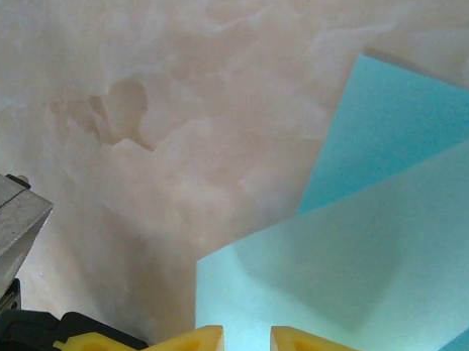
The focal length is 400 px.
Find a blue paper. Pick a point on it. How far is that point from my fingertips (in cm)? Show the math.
Where the fingertips would meet: at (248, 345), depth ≈ 9.3 cm
Blue paper: at (399, 116), depth ≈ 9.4 cm
Ahead = object depth - fingertip depth = 9.4 - 9.3 = 0.1 cm
Right of the fingertips ≈ 3.6 cm
Down from the fingertips ≈ -5.4 cm
Total distance = √(ahead² + right² + down²) = √(0.1² + 3.6² + (-5.4)²) = 6.5 cm
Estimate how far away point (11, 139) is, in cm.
23.1
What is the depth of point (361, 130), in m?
0.10
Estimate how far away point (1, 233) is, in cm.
10.1
